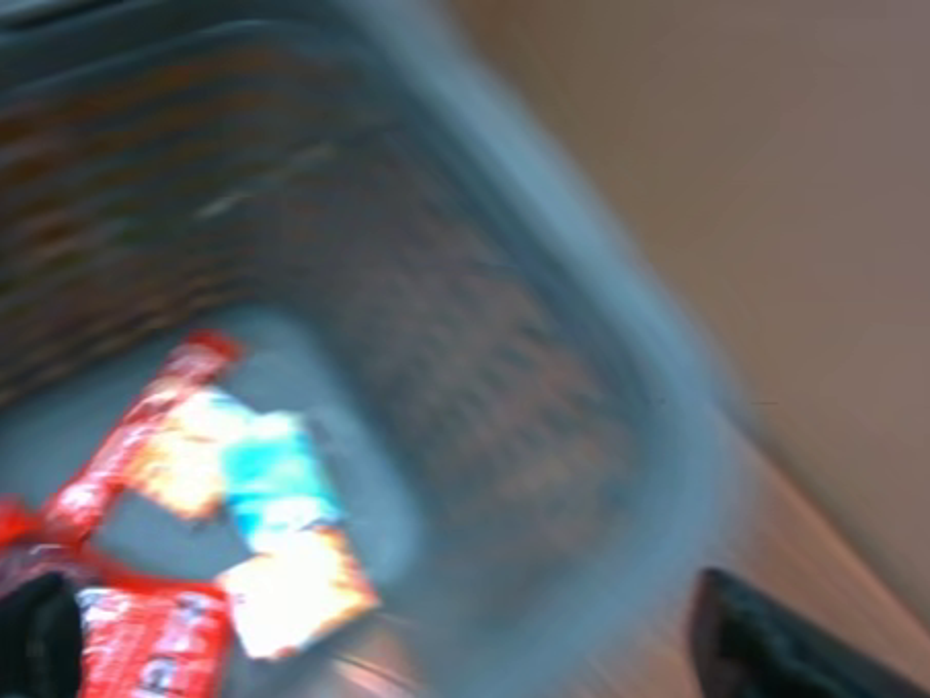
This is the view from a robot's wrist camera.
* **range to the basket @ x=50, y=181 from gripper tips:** 28.0 cm
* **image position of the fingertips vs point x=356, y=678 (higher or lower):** higher
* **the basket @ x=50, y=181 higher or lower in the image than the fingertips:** higher
